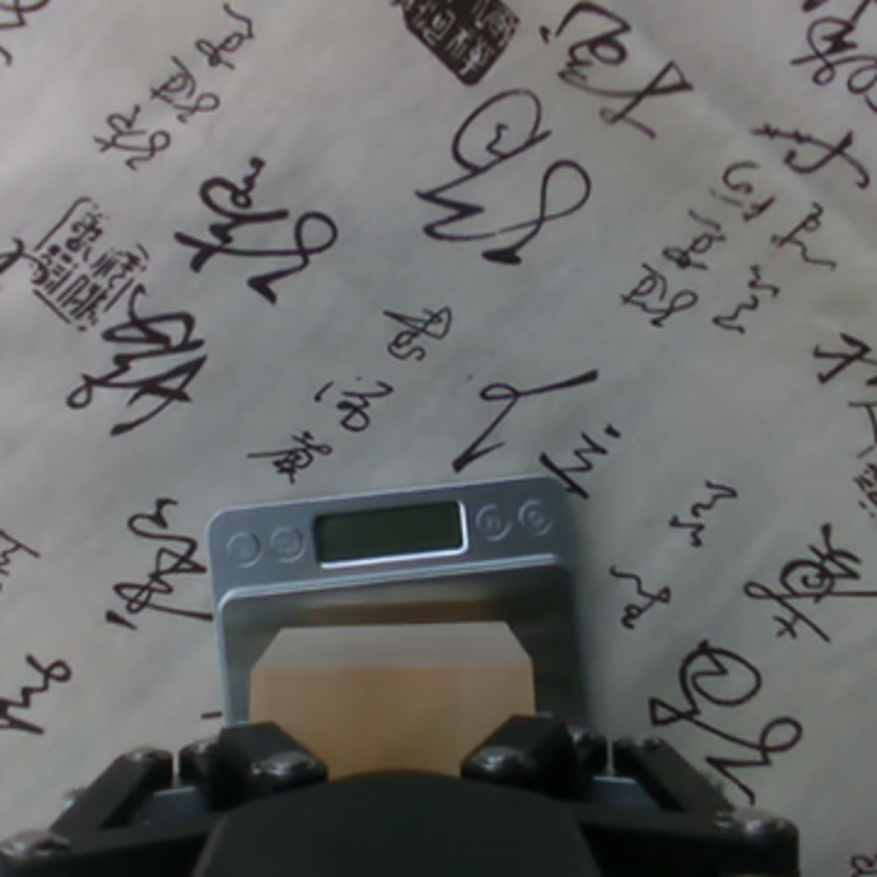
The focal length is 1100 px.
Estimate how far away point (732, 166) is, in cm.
29.6
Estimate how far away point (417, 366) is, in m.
0.32
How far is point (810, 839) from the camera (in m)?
0.32
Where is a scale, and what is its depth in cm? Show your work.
Pixel: (425, 556)
Opposite edges: (215, 623), (575, 598)
Apparent span = √((575 - 215)² + (623 - 598)²) = 361 px
True span ≈ 10.1 cm
Depth = focal length · true span / apparent span = 1100 · 10.1 / 361 = 30.8 cm
